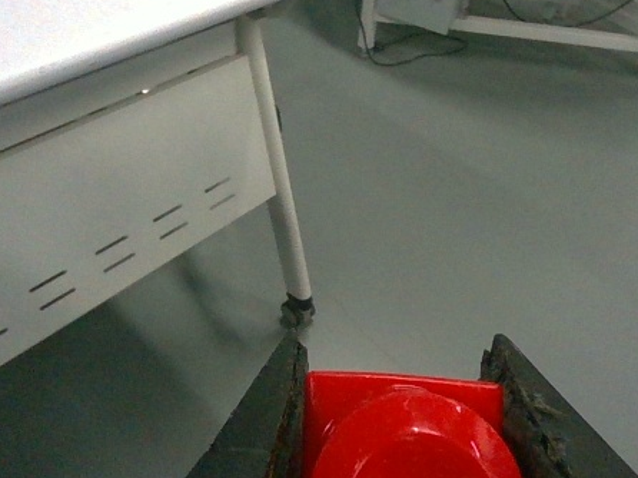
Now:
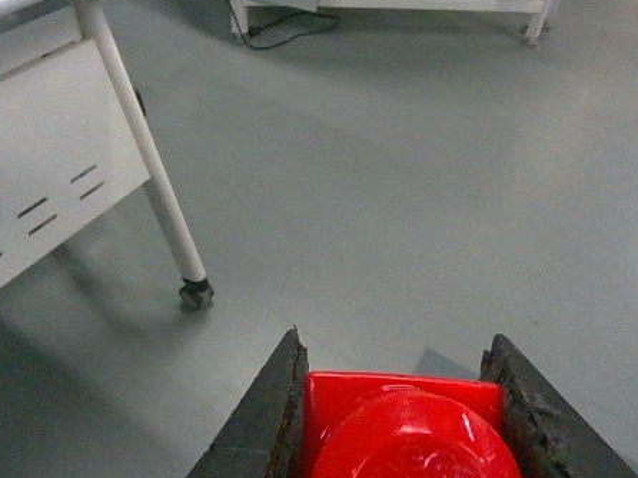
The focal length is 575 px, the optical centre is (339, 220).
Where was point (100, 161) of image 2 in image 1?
[234, 173]
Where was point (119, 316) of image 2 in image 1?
[221, 321]
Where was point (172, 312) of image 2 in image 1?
[273, 326]
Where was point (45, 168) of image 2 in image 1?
[184, 176]
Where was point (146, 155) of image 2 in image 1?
[276, 171]
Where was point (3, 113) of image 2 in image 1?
[156, 122]
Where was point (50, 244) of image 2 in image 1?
[178, 249]
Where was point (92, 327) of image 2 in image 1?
[194, 326]
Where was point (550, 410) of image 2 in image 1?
on the gripper
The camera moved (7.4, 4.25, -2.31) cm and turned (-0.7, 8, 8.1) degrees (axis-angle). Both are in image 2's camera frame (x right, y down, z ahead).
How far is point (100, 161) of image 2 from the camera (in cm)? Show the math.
Match in image 1: (234, 173)
Lens distortion: small
With the camera's turn undone = (234, 173) rotated by (0.7, -8, -8.1) degrees = (142, 186)
Parallax in x = 142 - 100 = 42 px
Pixels from centre = 142 - 339 = -197 px
Depth = (focal length * move right - pixels from centre * move ahead) / parallax = (575 * 7.4 - (-197) * (-2.31)) / 42 = (4255 - 455.07) / 42 = 3799.93 / 42 = 90.5 cm
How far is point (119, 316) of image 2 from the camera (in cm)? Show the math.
Match in image 1: (221, 321)
Lens distortion: small
With the camera's turn undone = (221, 321) rotated by (0.7, -8, -8.1) degrees = (151, 339)
Parallax in x = 151 - 119 = 32 px
Pixels from centre = 151 - 339 = -188 px
Depth = (focal length * move right - pixels from centre * move ahead) / parallax = (575 * 7.4 - (-188) * (-2.31)) / 32 = (4255 - 434.28) / 32 = 3820.72 / 32 = 119.4 cm
